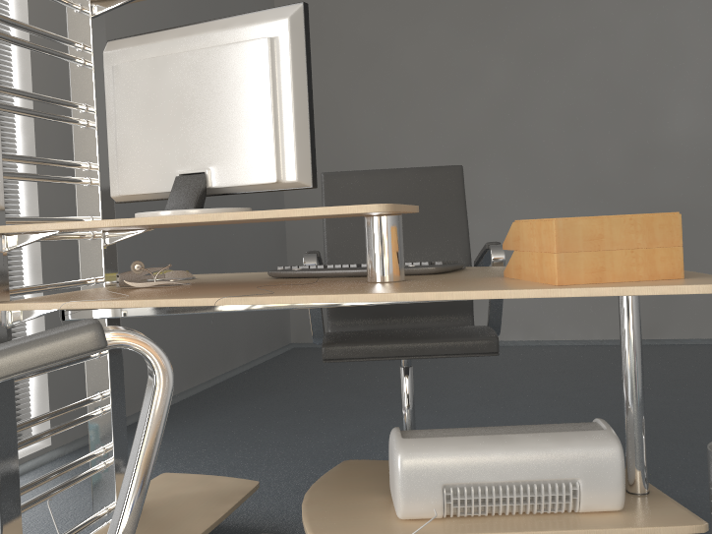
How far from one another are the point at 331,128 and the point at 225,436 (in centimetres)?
312

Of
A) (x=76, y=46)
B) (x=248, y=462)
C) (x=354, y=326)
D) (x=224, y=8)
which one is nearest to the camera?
(x=76, y=46)

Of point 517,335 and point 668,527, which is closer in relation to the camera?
point 668,527

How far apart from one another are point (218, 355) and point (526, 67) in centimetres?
282

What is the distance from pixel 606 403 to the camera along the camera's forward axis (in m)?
4.04

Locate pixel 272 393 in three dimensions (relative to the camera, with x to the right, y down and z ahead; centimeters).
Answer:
(-44, 67, 459)

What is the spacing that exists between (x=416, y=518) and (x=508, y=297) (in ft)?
1.63

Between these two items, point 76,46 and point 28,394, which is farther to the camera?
point 28,394

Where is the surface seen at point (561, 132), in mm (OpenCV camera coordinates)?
(1363, -899, 5887)

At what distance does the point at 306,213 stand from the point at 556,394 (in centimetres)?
300

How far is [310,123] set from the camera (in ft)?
5.73

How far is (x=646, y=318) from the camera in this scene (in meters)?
5.83

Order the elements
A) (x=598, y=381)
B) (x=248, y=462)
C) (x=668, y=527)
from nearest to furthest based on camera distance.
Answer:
(x=668, y=527)
(x=248, y=462)
(x=598, y=381)

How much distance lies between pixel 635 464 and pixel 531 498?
0.25 m

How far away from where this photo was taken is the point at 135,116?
1.88 metres

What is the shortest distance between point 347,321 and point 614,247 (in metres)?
1.47

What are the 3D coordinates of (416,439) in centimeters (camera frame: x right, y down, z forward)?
(12, 33, 171)

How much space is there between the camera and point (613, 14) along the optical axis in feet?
18.9

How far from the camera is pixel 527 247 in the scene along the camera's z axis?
1.67 metres

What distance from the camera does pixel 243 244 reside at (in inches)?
218

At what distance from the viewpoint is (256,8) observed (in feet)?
19.4

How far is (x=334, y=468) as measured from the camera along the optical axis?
2.09 meters

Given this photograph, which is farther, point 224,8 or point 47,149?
point 224,8
